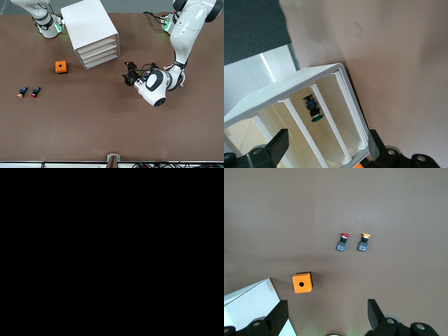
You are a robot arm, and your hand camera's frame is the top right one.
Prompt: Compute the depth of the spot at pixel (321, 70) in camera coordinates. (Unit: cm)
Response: 33.7

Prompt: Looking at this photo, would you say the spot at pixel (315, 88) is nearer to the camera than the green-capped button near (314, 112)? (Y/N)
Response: Y

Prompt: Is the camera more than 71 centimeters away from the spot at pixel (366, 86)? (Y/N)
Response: N

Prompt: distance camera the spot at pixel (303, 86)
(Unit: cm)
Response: 29.6

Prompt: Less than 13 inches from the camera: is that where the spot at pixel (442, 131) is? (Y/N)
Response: Y

